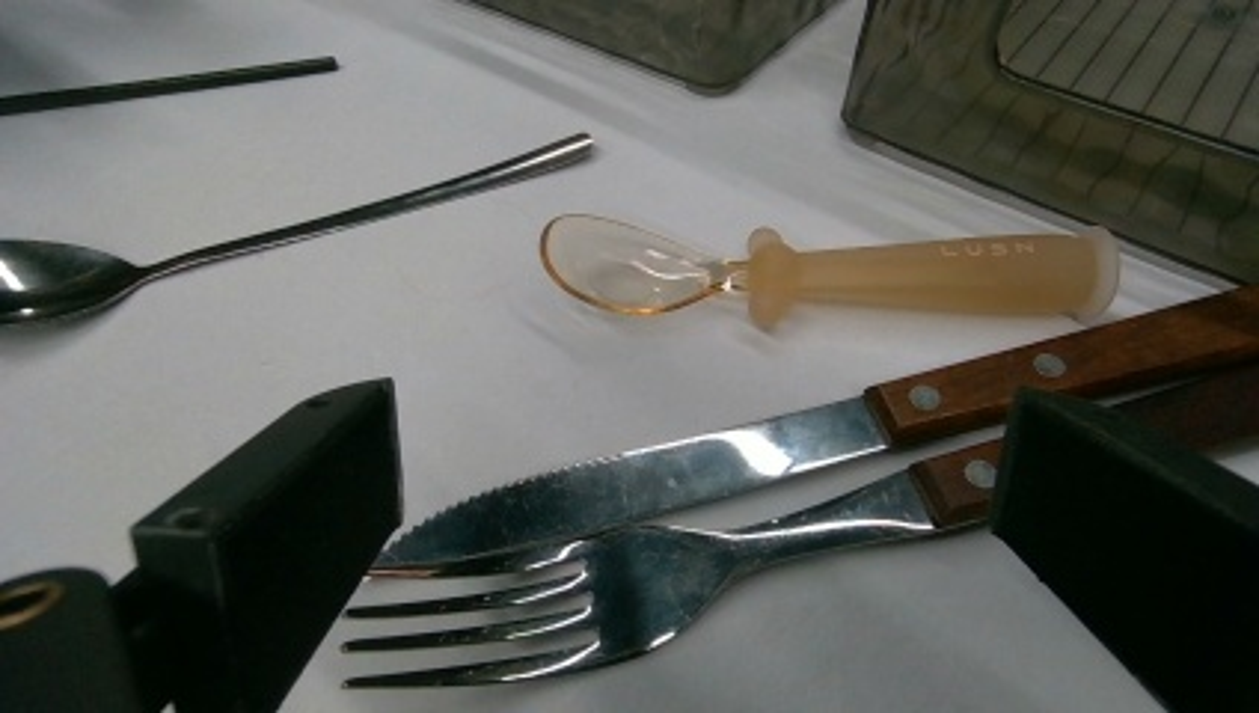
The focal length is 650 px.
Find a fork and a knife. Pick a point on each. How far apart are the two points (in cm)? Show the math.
Fork: at (657, 571), depth ≈ 11.9 cm
Knife: at (1147, 349), depth ≈ 13.1 cm
Offset across the image ≈ 10.9 cm
Depth offset = 13.1 − 11.9 = 1.2 cm
Distance = √(offset across the image² + depth offset²) = √(10.9² + 1.2²) = 11.0 cm
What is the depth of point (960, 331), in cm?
14.9
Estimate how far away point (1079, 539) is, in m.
0.07
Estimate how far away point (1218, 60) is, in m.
0.20
